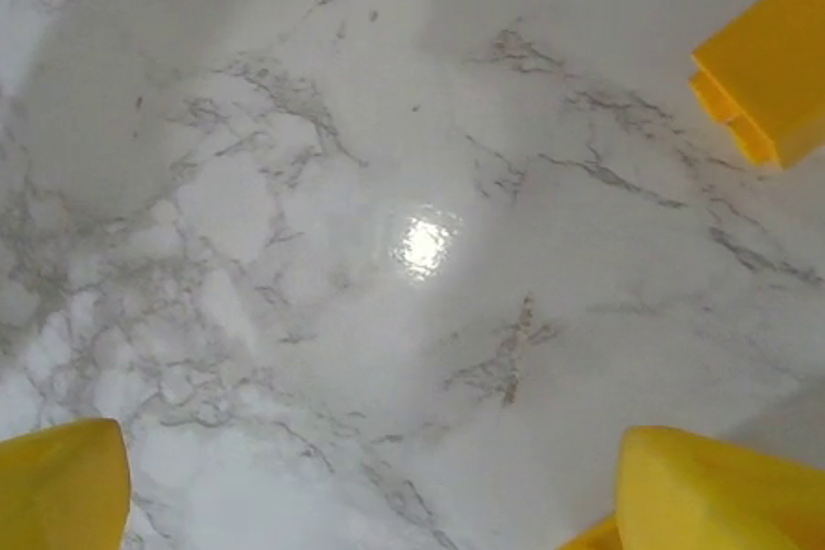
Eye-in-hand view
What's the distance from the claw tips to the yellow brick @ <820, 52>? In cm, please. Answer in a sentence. That's about 14.8cm.
